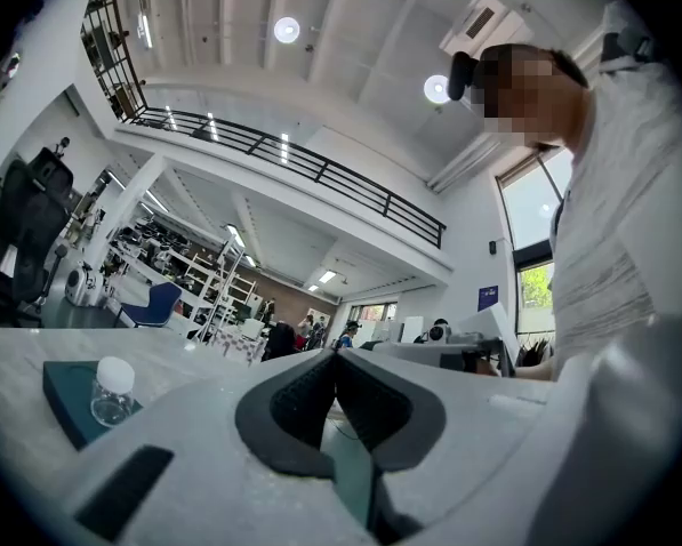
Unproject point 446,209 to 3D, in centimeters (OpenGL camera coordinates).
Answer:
(246.6, 145.4, -355.5)

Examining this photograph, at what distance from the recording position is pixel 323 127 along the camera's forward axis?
10.673 ft

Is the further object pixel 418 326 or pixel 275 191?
pixel 418 326

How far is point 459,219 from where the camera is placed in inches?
120.93

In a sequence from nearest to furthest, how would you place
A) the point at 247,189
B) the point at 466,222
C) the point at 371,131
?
the point at 247,189 → the point at 466,222 → the point at 371,131

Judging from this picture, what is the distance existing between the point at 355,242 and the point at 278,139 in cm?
240.4

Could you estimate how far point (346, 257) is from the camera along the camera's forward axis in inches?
152.60

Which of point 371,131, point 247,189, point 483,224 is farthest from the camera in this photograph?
point 371,131

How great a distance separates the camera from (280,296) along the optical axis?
578.9 cm

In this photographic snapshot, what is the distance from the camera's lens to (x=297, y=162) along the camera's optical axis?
2.651m

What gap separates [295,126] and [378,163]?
3197mm

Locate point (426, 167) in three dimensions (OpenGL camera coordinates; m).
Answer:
(2.198, 2.649, -3.704)

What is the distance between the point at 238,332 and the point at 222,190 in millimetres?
2784

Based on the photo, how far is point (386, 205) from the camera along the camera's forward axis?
118.11 inches

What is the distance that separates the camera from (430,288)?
3.282 m

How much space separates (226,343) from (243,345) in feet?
0.848

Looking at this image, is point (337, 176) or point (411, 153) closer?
point (337, 176)

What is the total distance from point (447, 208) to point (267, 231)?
168.64 inches

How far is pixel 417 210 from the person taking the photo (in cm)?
323.0

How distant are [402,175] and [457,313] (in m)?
3.192

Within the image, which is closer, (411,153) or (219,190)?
(219,190)

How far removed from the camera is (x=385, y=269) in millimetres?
3794

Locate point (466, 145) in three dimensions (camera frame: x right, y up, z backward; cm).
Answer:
(297.8, 292.4, -294.7)
